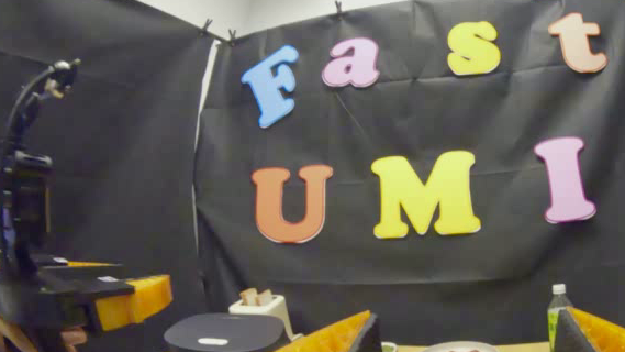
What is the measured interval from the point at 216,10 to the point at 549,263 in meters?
2.511

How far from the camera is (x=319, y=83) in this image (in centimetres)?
136.7

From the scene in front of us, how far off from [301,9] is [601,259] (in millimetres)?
2345

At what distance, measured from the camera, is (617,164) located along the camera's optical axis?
0.770 metres

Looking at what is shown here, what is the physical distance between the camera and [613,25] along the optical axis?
2.765 feet

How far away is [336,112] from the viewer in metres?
1.291

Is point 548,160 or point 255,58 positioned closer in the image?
point 548,160

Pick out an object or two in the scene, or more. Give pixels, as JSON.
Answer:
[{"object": "cooker", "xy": [224, 341]}]

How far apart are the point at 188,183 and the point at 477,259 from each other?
1072 mm

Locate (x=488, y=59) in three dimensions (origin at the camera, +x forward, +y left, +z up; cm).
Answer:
(108.0, -59.4, 48.4)

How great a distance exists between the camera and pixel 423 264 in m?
1.039

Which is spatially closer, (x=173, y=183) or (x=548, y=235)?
(x=548, y=235)

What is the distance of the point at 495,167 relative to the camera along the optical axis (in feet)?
3.253

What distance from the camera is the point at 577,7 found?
940 millimetres

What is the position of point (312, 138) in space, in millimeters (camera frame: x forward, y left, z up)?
(1308, 4, 156)

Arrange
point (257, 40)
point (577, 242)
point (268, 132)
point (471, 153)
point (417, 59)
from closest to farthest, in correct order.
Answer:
point (577, 242), point (471, 153), point (417, 59), point (268, 132), point (257, 40)

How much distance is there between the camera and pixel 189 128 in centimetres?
137.4

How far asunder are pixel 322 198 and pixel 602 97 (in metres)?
1.042
